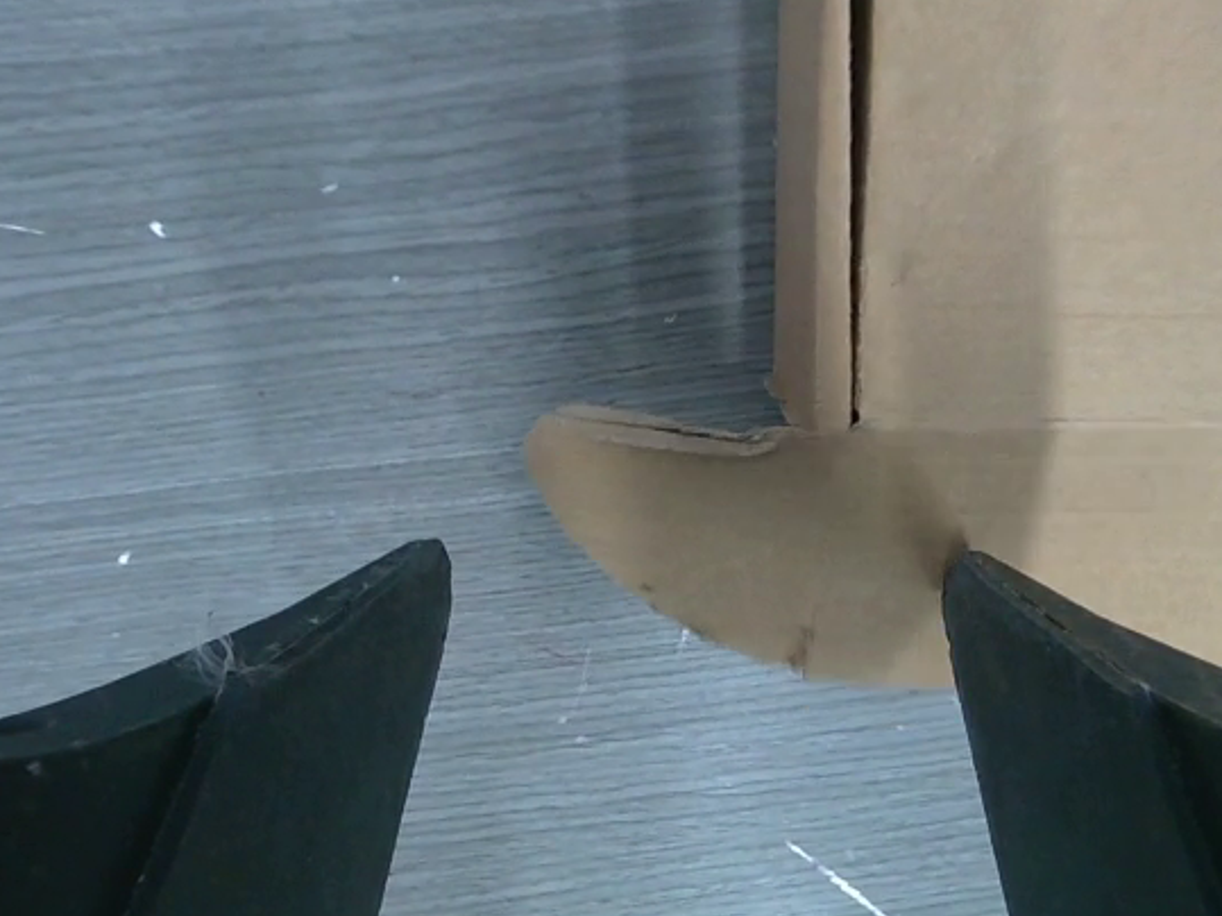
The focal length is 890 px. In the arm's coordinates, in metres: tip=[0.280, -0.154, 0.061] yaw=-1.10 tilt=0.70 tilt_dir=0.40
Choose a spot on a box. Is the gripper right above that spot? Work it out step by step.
Box: at (1100, 168)
Spot straight below the gripper: (688, 556)
Gap right in the picture ≈ 0.059 m
Gap up in the picture ≈ 0.062 m
Picture right, in the arm's axes = (cos(yaw), sin(yaw)) = (cos(-1.10), sin(-1.10)) = (0.454, -0.891)
Picture up, in the arm's axes = (-sin(yaw), cos(yaw)) = (0.891, 0.454)
Move = gap right * picture right + gap up * picture up = 0.059 * (0.454, -0.891) + 0.062 * (0.891, 0.454) = (0.082, -0.024) m
Goal = tip + move = (0.280, -0.154) + (0.082, -0.024) = (0.362, -0.178) m
Distance to move = sqrt(0.082^2 + (-0.024)^2) = 0.085 m
Lined up (within 0.02 m)? 0.085 >= 0.02, so no
